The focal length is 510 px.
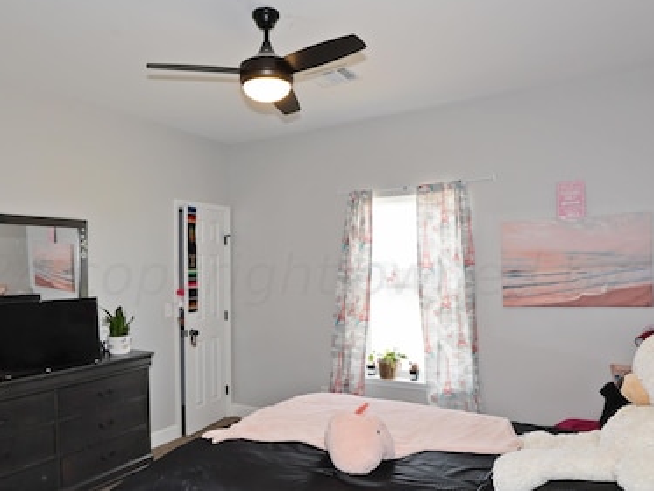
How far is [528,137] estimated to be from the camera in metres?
3.83

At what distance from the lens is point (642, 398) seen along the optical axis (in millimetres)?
1802

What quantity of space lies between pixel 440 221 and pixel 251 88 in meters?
2.09

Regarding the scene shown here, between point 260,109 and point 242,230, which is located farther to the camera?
point 242,230

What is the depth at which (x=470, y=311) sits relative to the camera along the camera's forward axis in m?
3.88

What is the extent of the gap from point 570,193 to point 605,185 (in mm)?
214

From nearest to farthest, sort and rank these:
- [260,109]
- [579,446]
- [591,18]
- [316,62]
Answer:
1. [579,446]
2. [316,62]
3. [591,18]
4. [260,109]

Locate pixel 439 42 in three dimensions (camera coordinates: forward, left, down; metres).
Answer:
(3.04, -0.64, -1.15)

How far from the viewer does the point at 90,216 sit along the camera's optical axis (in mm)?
3805

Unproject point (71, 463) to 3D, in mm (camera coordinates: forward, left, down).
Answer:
(3094, 1632, 1392)

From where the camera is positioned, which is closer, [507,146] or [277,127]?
[507,146]

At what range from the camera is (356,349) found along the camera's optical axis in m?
4.31

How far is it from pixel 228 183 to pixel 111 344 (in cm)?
211

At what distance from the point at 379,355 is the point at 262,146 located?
7.48 ft

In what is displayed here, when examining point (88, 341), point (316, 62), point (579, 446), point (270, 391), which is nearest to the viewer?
point (579, 446)

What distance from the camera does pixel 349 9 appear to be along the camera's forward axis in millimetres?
2612

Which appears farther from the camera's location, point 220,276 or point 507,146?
point 220,276

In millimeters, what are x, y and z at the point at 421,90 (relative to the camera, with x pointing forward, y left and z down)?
(3786, -674, -1106)

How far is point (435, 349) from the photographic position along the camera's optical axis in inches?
157

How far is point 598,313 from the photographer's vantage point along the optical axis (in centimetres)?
352

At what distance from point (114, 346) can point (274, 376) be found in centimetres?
165

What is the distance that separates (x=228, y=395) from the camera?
16.4 feet

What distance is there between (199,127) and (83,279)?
66.7 inches
